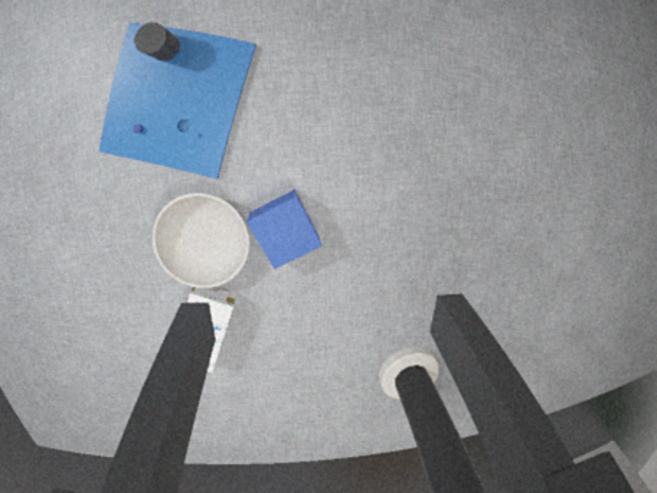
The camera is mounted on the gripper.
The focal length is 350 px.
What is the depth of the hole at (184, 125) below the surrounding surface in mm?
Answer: 7 mm
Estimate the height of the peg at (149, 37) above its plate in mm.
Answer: 50 mm
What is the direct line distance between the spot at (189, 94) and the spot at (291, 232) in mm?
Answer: 187 mm
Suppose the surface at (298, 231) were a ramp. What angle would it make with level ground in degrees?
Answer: 0 degrees
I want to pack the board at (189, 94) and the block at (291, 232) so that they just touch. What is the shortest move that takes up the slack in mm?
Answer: 53 mm
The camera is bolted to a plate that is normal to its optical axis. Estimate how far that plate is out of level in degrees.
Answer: 21 degrees
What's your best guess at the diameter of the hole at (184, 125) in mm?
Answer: 15 mm
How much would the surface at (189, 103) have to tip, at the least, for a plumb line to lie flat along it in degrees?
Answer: 90 degrees
